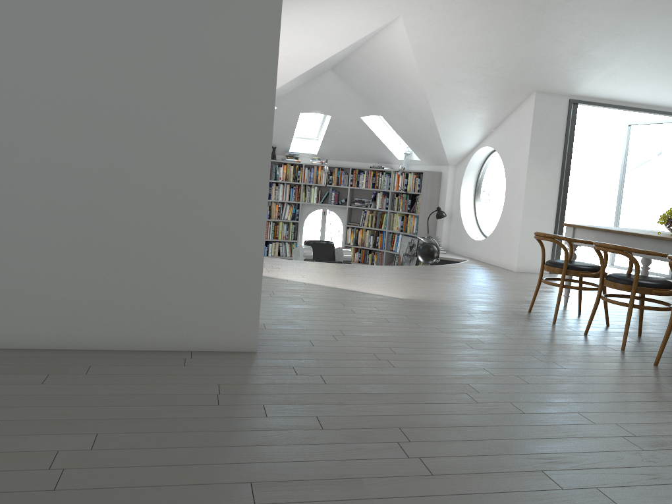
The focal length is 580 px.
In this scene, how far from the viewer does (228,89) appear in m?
3.13

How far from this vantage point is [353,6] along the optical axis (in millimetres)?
6100

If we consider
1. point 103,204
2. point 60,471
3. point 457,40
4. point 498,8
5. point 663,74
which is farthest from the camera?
point 663,74

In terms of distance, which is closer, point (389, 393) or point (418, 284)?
point (389, 393)

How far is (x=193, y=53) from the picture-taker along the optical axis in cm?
307

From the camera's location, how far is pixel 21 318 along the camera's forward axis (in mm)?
3048

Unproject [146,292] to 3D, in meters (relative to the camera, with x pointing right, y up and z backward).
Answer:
(-1.03, -0.22, -3.18)

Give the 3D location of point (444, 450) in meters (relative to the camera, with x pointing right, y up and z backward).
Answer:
(0.42, -0.77, -2.29)

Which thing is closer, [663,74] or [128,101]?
[128,101]

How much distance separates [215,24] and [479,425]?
7.85 ft

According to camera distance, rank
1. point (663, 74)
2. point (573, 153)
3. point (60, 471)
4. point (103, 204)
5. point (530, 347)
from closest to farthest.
1. point (60, 471)
2. point (103, 204)
3. point (530, 347)
4. point (663, 74)
5. point (573, 153)

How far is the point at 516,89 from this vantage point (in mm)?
7724

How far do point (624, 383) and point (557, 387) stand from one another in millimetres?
483

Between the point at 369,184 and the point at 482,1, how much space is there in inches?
217

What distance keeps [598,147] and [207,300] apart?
869 inches

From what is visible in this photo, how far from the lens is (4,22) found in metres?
2.85

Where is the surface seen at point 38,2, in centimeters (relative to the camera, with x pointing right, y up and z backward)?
(-148, 124, -287)

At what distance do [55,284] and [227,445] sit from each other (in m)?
1.49

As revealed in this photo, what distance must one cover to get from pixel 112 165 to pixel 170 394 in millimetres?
1247

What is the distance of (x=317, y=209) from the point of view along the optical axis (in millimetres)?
12056

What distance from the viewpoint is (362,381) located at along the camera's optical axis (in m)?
3.00

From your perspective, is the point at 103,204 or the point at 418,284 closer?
the point at 103,204

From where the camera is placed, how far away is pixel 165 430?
7.39ft
